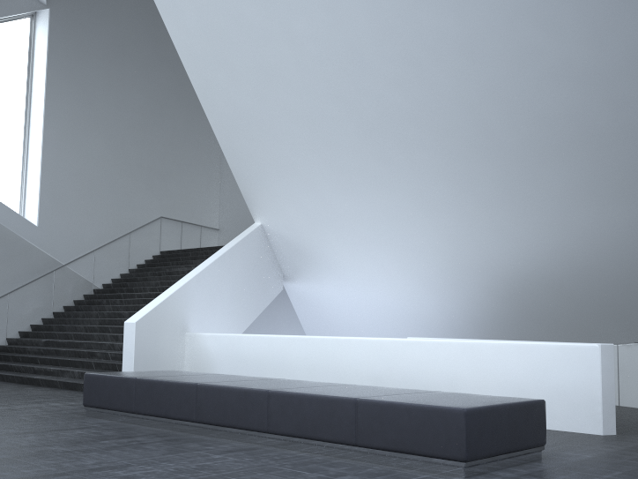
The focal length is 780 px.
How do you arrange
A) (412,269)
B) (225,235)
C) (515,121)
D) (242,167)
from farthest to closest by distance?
(225,235)
(242,167)
(412,269)
(515,121)

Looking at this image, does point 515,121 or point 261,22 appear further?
point 261,22

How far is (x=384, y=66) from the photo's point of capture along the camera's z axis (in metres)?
12.0

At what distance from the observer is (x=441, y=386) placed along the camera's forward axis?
11.0 metres

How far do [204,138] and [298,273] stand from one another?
9.38 metres

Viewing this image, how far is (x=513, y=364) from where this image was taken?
10.3 meters

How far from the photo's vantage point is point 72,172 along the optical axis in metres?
21.2

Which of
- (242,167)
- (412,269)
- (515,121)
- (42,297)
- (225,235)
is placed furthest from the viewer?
(225,235)

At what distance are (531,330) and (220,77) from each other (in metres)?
7.68

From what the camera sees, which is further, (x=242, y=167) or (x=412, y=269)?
(x=242, y=167)

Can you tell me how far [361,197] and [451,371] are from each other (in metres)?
5.09

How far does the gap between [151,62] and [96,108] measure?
3211 millimetres

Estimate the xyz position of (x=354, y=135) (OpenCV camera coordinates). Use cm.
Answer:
(62, -183, 1377)

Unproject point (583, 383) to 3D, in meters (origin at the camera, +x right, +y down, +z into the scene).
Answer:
(3.25, 1.76, 9.69)

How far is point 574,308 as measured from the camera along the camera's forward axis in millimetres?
13677

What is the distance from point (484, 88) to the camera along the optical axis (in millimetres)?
11063

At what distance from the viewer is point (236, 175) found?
58.1ft

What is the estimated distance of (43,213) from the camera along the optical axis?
20216 mm

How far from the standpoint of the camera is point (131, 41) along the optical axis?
23.8 meters

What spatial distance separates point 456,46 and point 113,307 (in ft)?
38.5

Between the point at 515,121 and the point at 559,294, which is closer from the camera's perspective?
the point at 515,121

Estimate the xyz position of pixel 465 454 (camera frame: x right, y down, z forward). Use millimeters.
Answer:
(1204, 1766, 6452)

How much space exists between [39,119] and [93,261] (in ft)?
13.7
